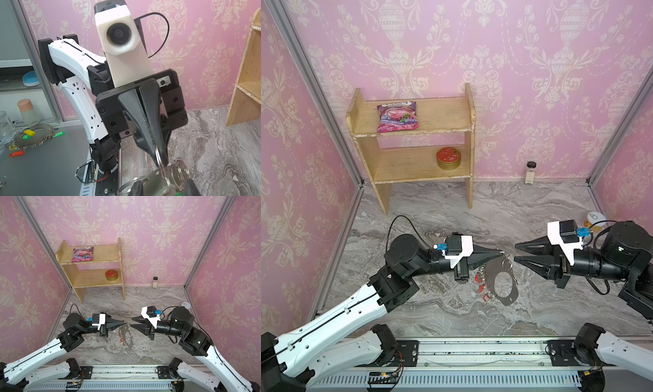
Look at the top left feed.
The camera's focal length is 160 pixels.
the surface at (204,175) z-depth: 52.1 centimeters
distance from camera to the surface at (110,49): 15.1 centimeters
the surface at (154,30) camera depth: 68.9 centimeters
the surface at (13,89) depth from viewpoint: 85.7 centimeters
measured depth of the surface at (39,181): 61.4 centimeters
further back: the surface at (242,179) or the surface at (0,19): the surface at (0,19)
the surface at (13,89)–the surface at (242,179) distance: 102.6 centimeters
